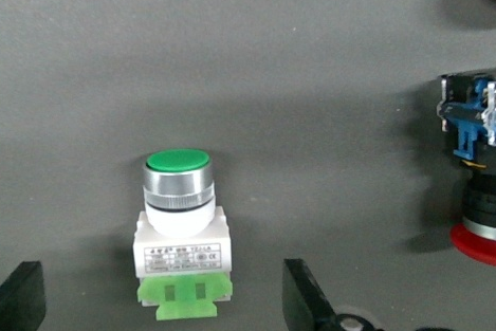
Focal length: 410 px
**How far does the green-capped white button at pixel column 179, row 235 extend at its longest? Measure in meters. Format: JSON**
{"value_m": 0.066}

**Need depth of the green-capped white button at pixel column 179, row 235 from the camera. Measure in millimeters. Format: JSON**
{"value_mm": 155}

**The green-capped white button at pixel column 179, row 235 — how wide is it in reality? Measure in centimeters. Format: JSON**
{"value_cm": 3.7}

